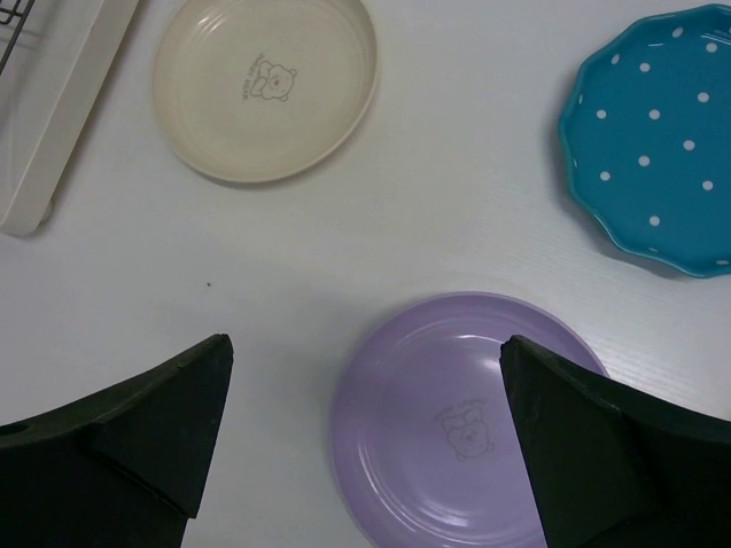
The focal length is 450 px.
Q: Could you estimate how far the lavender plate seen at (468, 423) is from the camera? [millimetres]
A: 322
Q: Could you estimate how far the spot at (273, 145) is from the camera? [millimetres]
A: 381
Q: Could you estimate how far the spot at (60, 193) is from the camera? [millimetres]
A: 413
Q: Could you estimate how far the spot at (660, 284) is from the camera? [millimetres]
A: 317
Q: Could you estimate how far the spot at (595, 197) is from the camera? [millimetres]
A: 323
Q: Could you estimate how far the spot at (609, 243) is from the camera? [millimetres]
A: 327
